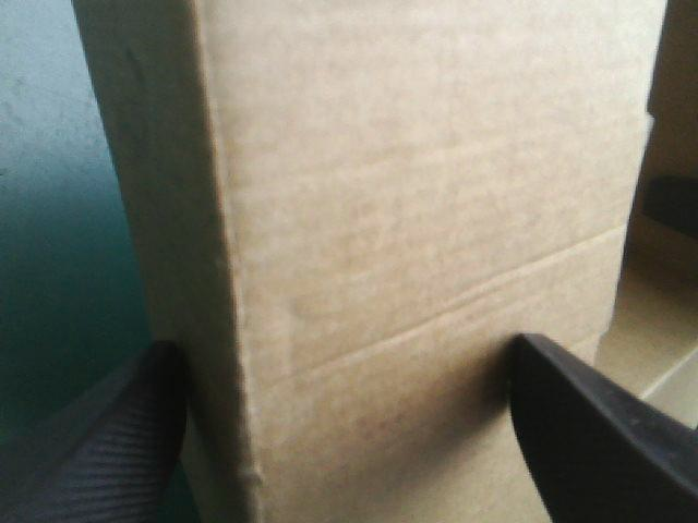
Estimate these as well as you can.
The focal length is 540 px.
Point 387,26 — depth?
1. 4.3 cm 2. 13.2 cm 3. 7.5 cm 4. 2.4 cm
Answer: 3.
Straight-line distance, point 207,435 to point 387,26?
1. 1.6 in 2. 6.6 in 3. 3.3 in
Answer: 3.
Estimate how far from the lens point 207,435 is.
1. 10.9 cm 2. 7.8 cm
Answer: 1.
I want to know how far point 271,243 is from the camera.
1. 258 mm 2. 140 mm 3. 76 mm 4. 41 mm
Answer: 3.
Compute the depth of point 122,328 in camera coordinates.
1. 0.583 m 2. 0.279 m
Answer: 2.
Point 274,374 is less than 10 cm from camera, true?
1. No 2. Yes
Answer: 2.
